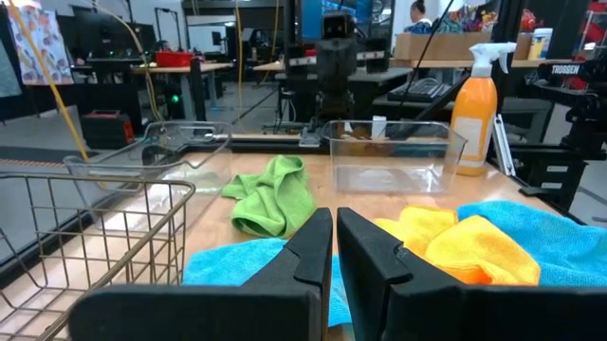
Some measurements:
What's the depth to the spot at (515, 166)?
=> About 75.6 centimeters.
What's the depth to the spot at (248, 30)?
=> About 533.8 centimeters.
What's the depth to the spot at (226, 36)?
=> About 529.8 centimeters.
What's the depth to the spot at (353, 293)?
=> About 8.8 centimeters.
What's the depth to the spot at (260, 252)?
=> About 33.9 centimeters.
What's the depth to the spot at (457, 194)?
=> About 56.1 centimeters.
